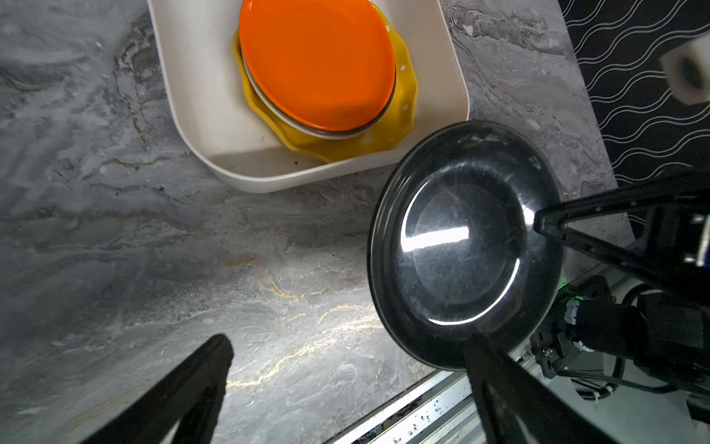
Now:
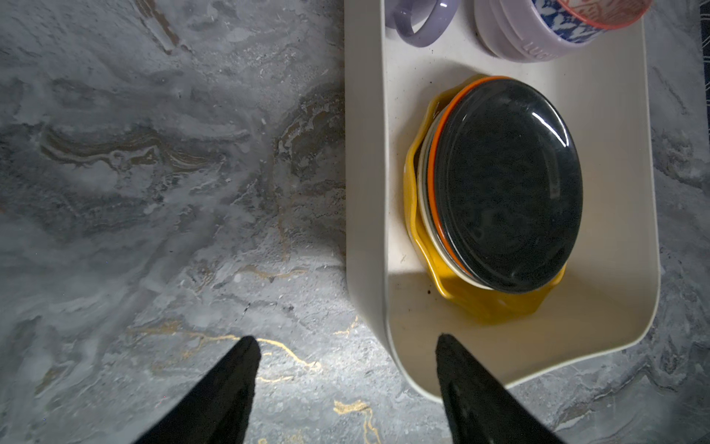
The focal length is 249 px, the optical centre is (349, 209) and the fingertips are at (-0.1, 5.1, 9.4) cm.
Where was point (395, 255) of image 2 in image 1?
[253, 137]
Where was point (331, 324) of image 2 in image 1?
[204, 198]
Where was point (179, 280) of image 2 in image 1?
[45, 176]
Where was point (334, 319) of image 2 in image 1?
[207, 193]
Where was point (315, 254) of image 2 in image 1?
[176, 144]
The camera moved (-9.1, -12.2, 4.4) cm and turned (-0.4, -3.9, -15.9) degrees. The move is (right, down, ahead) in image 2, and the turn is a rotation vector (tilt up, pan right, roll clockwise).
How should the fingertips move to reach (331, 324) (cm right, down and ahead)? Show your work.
Same point in image 1: (204, 198)
Lens distortion: small
Without the rotation = (204, 198) rotated by (0.4, 3.9, 15.9) degrees = (234, 161)
Disparity in y = 161 − 324 = -163 px
Pixels from centre = 161 − 209 = -48 px
Depth = (focal length × move down − pixels from centre × move ahead) / disparity = (249 × (-12.2) − (-48) × 4.4) / (-163) = (-3037.8 − (-211.2)) / (-163) = -2826.6 / (-163) = 17.3 cm
Right of the camera ≈ -1.3 cm
Down from the camera ≈ 7.5 cm
From the fingertips = (right, down, depth) − fingertips = (-1.3, 7.5, 17.3) − (-0.1, 5.1, 9.4) = (-1.2, 2.4, 7.9) cm
Between the fingers? no
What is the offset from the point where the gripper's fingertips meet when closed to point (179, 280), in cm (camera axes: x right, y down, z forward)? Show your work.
Same point in image 1: (45, 176)
Lens distortion: small
Without the rotation = (45, 176) rotated by (0.4, 3.9, 15.9) degrees = (102, 103)
Disparity in y = 103 − 280 = -177 px
Pixels from centre = 103 − 209 = -106 px
Depth = (focal length × move down − pixels from centre × move ahead) / disparity = (249 × (-12.2) − (-106) × 4.4) / (-177) = (-3037.8 − (-466.4)) / (-177) = -2571.4 / (-177) = 14.5 cm
Right of the camera ≈ -9.9 cm
Down from the camera ≈ 3.9 cm
From the fingertips = (right, down, depth) − fingertips = (-9.9, 3.9, 14.5) − (-0.1, 5.1, 9.4) = (-9.8, -1.2, 5.1) cm
Between the fingers? no
